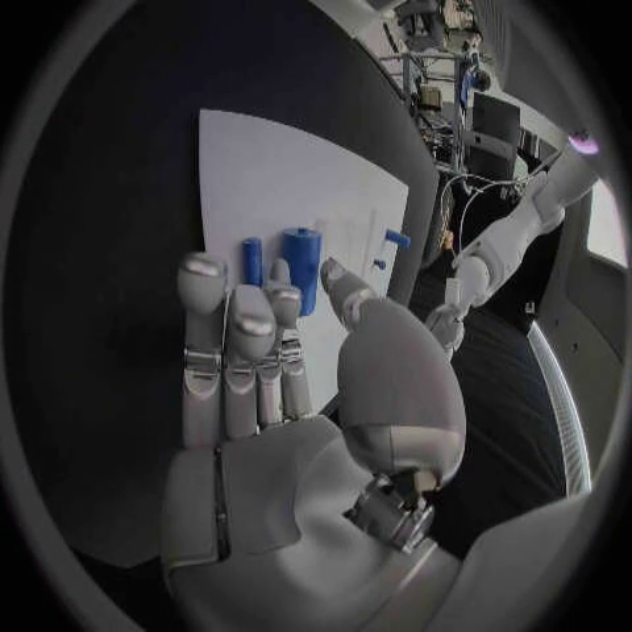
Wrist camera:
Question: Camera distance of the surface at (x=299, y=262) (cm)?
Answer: 14.0

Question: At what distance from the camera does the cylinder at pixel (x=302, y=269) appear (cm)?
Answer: 14.2

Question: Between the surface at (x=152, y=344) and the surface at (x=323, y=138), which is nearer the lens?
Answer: surface at (x=152, y=344)

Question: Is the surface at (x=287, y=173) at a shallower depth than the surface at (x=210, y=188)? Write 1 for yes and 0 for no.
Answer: 0

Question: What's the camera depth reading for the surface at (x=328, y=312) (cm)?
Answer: 24.4

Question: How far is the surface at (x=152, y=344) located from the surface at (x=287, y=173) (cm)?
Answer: 15.1

